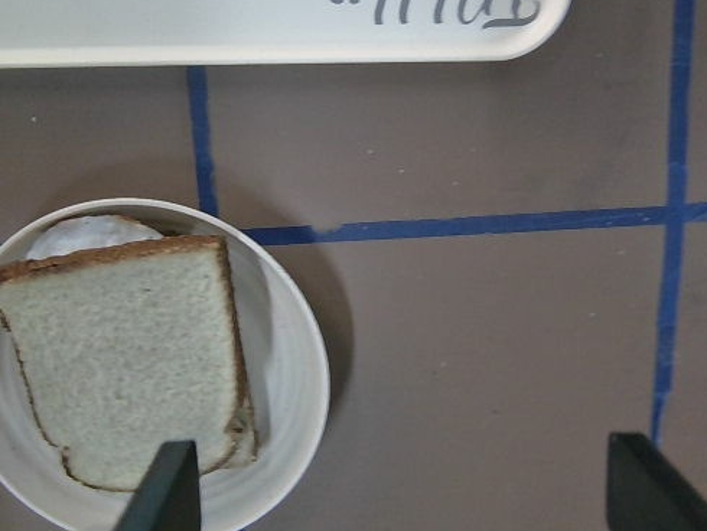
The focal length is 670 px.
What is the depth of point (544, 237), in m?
0.357
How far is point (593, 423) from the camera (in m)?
0.379
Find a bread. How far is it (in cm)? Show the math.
Pixel: (126, 338)
Endpoints: (27, 382), (240, 348)
Size in pixels = sqrt((240 - 27)^2 + (382 - 348)^2) = 216 px
True size ≈ 10.6 cm
Distance from the camera = focal length * true size / size in pixels = 670 * 10.6 / 216 = 32.9 cm
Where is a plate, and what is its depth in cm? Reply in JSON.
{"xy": [280, 335], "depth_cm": 36.7}
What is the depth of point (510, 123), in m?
0.344
